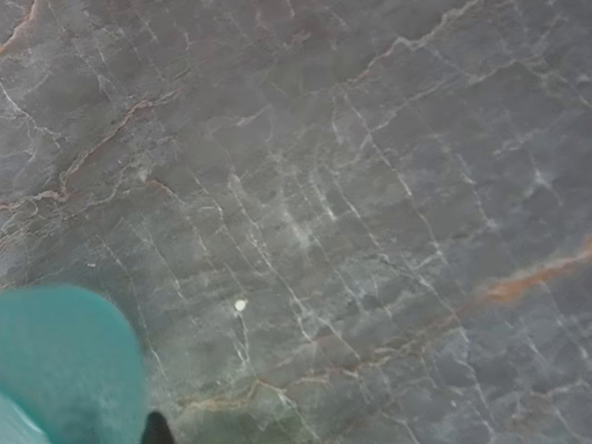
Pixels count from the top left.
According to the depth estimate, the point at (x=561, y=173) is 20 centimeters from the camera.
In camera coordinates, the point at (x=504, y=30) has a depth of 20 centimeters.
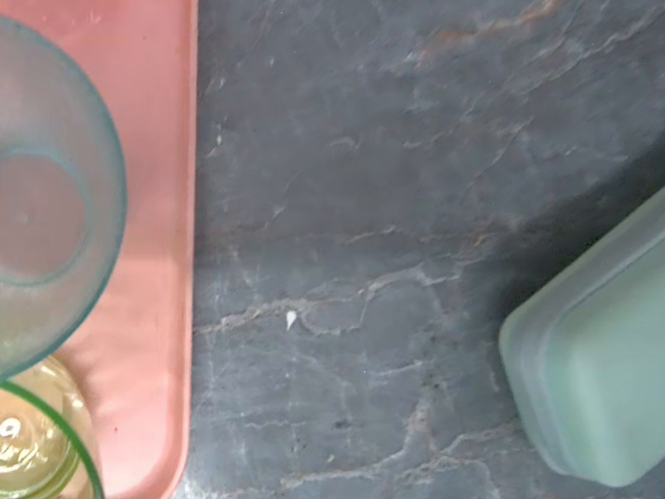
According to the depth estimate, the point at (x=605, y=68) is 31 centimeters from the camera.
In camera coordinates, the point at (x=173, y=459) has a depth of 23 centimeters.
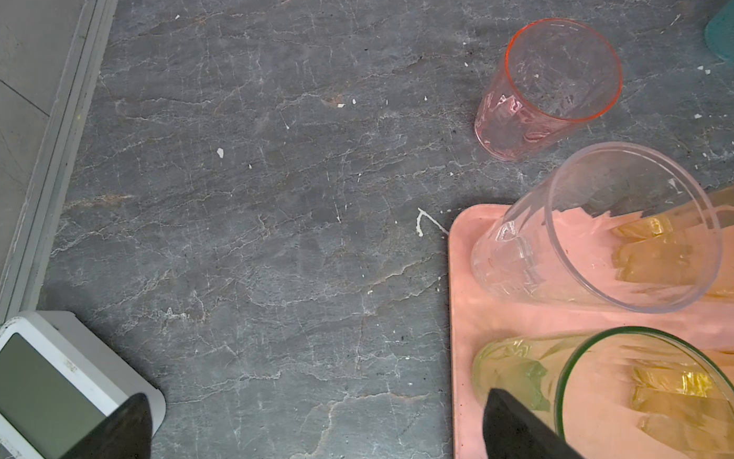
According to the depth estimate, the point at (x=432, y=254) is 33 centimeters from the camera.
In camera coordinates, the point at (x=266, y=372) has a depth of 29 centimeters.
